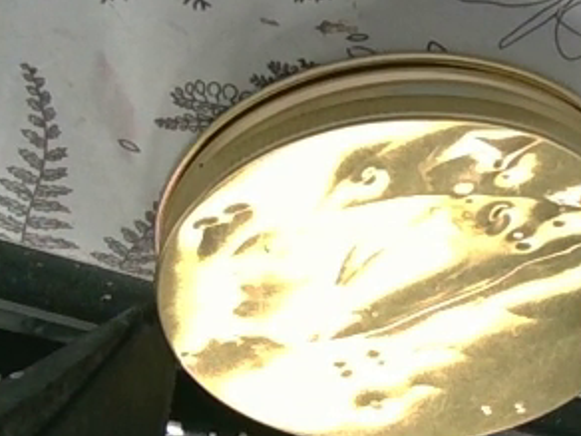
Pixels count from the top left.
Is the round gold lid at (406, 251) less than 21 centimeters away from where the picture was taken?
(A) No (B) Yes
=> (B) Yes
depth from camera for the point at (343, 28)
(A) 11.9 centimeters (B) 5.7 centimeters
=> (A) 11.9 centimeters
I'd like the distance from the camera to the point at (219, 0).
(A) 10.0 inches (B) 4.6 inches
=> (B) 4.6 inches
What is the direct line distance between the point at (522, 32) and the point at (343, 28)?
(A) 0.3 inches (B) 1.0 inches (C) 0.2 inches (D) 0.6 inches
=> (B) 1.0 inches
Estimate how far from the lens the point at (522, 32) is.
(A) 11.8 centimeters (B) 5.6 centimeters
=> (A) 11.8 centimeters
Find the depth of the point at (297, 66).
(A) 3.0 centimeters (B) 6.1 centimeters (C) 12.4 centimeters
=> (C) 12.4 centimeters
